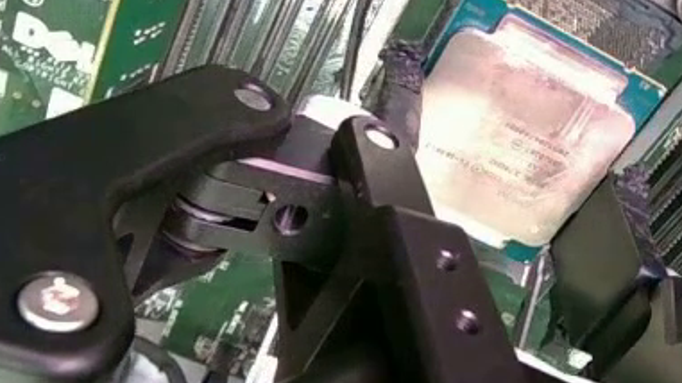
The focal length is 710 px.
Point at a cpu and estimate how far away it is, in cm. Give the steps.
Pixel: (530, 124)
Edge pixels: (423, 79), (600, 177)
Span in pixels = sqrt((600 - 423)**2 + (177 - 79)**2) = 202 px
Actual span ~ 4.3 cm
Depth = focal length * actual span / span in pixels = 710 * 4.3 / 202 = 15.1 cm
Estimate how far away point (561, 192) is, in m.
0.152
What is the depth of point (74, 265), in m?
0.065
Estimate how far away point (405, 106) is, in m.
0.129
